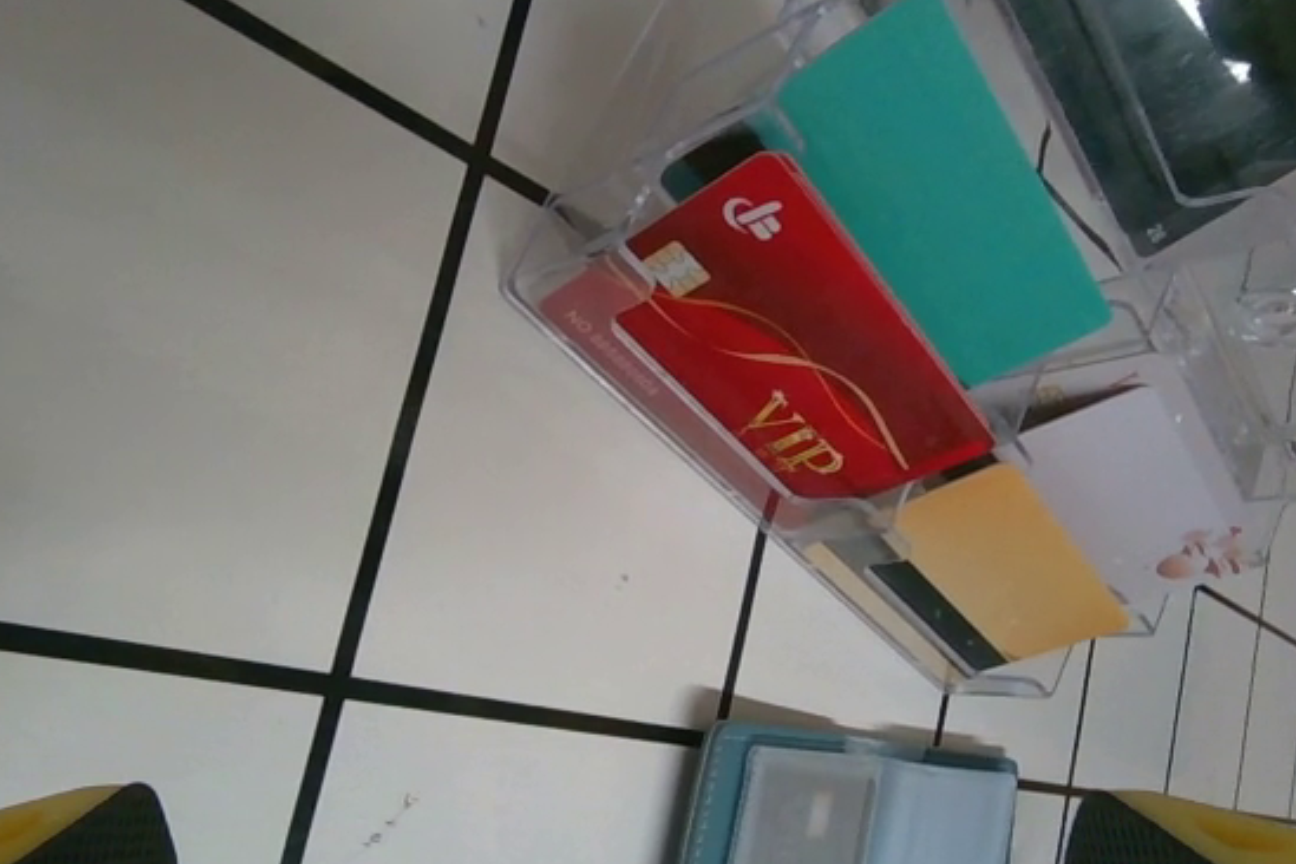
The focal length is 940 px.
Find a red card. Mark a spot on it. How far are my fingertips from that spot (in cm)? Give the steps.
Where the fingertips would meet: at (618, 834), depth: about 9.4 cm
Red card: at (768, 317), depth: about 17.9 cm
Ahead = object depth - fingertip depth = 17.9 - 9.4 = 8.5 cm
Right of the fingertips: about 3.0 cm
Down from the fingertips: about -6.8 cm
Total distance = sqrt(ahead^2 + right^2 + down^2) = sqrt(8.5^2 + 3.0^2 + (-6.8)^2) = 11.3 cm
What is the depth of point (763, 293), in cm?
17.4
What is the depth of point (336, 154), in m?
0.157
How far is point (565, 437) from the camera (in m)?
0.191
